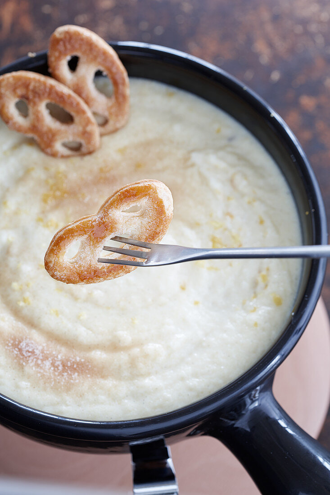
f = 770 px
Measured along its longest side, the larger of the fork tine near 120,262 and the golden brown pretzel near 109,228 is the golden brown pretzel.
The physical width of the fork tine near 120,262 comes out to 0.2 centimeters.
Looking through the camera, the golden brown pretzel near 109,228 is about 33.1 centimeters away.
